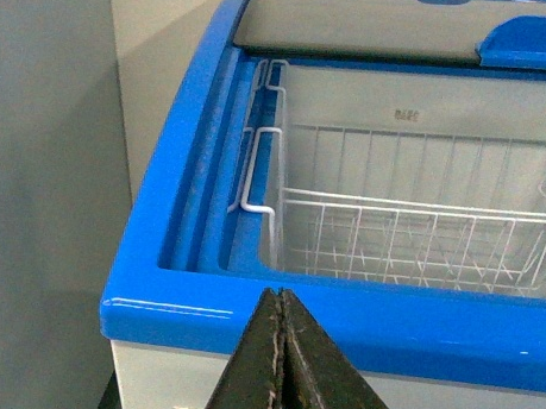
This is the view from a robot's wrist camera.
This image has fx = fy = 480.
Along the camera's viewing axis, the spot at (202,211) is 0.262m out.
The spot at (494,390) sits 0.209m from the camera.
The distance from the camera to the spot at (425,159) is 0.727m.
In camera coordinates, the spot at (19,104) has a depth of 0.512m.
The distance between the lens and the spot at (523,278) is 0.681m.
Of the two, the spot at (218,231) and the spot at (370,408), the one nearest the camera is the spot at (370,408).
